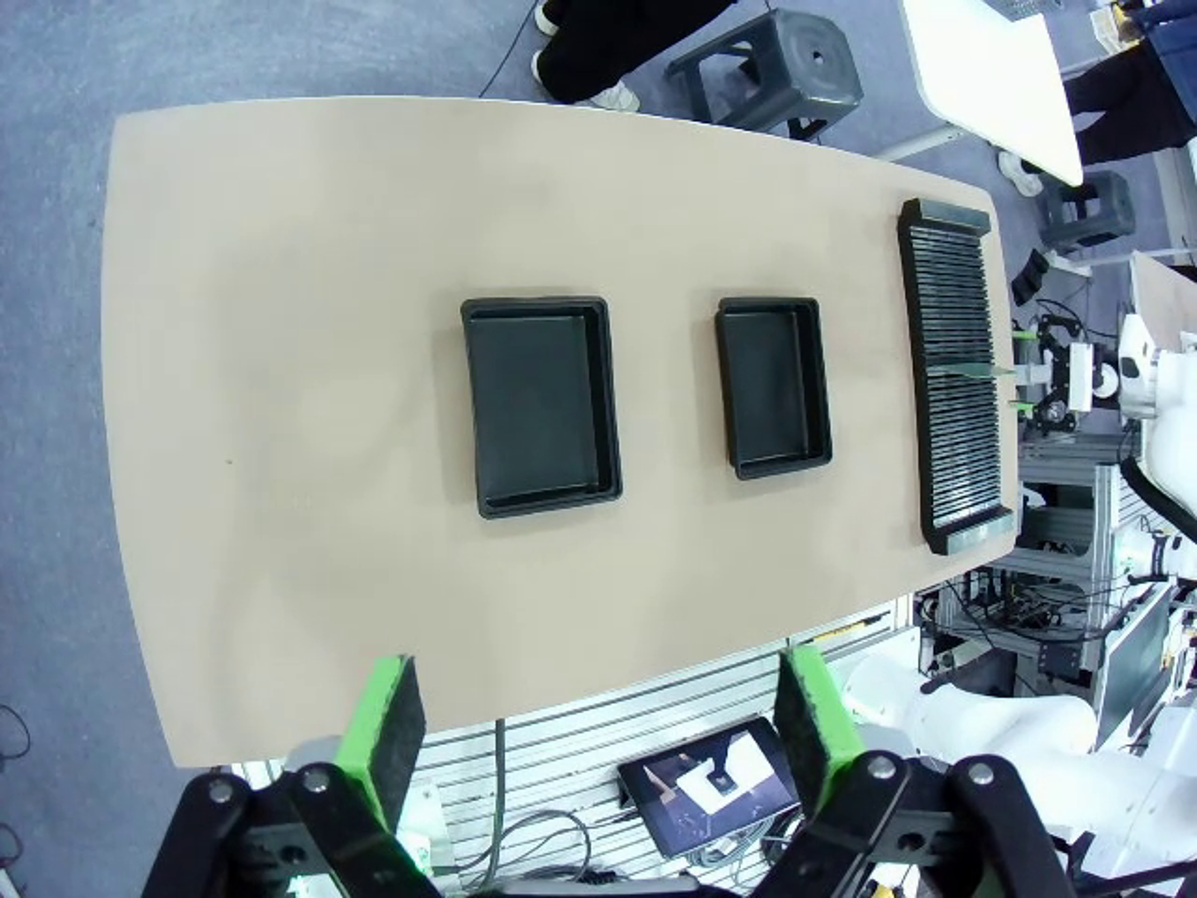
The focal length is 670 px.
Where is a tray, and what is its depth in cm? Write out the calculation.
Pixel: (547, 444)
Edges: (534, 300), (551, 509)
Size in the image = √((551 - 534)² + (509 - 300)²) = 210 px
Real size ≈ 18.8 cm
Distance = focal length · real size / size in the image = 670 · 18.8 / 210 = 60.0 cm
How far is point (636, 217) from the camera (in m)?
0.654
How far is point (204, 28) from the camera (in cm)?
112.7
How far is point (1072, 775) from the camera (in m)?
0.586
